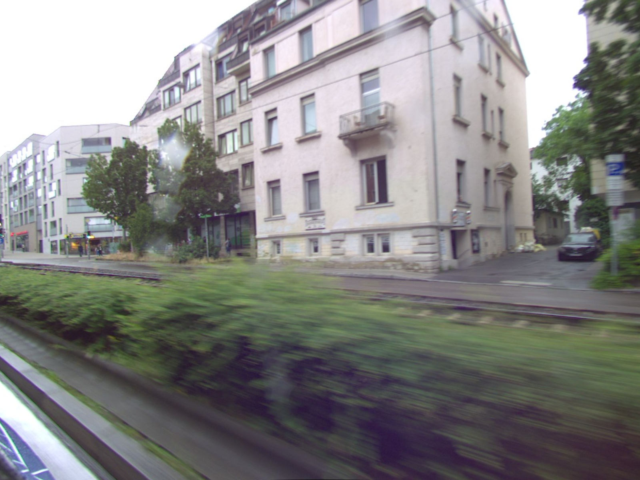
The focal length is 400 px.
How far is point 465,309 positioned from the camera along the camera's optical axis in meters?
8.54

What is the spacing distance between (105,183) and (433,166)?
29.4 meters

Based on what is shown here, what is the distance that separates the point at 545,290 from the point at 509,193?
48.6 feet

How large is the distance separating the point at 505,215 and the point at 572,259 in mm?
5230

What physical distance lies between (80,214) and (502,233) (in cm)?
5866

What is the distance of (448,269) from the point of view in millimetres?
18730

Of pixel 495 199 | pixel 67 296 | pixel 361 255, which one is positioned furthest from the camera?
pixel 495 199

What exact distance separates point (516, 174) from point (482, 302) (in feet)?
63.7

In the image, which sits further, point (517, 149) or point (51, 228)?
point (51, 228)

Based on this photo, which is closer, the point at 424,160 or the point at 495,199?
the point at 424,160

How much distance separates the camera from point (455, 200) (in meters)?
20.0

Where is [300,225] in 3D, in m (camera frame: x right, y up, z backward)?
(-1.13, 0.81, -23.13)

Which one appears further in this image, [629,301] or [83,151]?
[83,151]

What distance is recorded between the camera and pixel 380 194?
24.5 metres

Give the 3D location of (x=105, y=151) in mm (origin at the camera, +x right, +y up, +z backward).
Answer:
(-32068, 12800, -59861)

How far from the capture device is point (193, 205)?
27090 mm

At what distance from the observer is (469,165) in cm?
2143

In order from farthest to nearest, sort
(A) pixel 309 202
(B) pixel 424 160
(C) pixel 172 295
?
(A) pixel 309 202 > (B) pixel 424 160 > (C) pixel 172 295

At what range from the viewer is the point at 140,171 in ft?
118

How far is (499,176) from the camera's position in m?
25.0

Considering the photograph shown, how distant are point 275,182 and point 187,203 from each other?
6690mm

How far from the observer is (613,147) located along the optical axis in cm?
1350

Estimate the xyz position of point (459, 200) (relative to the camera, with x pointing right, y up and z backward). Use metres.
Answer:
(7.46, 2.05, -21.17)
